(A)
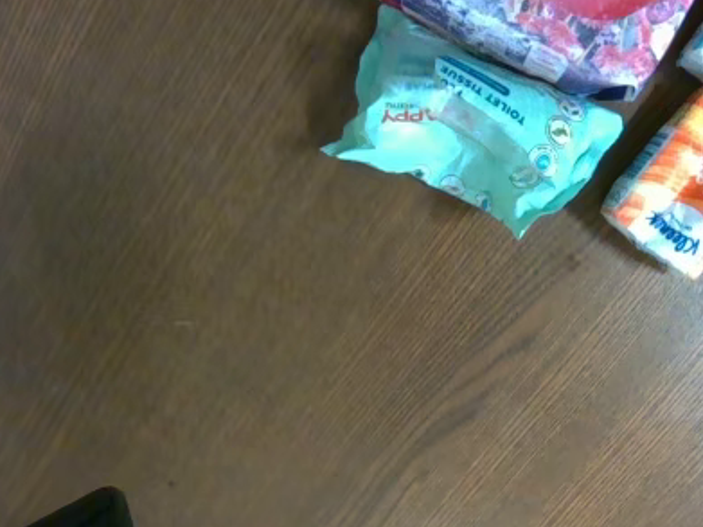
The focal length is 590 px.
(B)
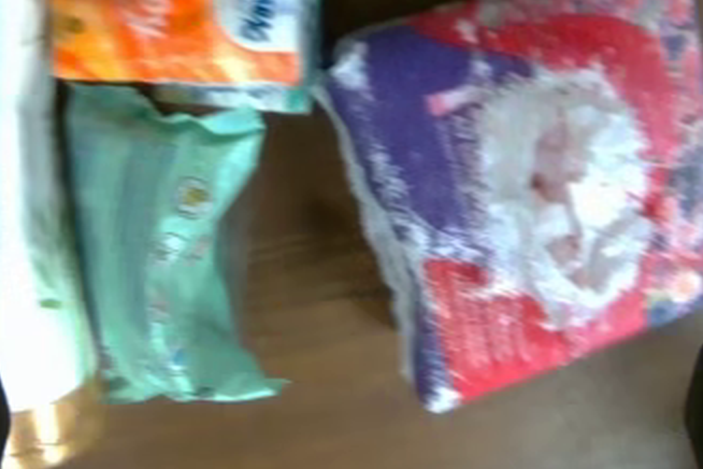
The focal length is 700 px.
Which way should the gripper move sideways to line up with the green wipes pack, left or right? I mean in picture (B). Left.
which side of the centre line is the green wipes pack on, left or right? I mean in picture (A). Right.
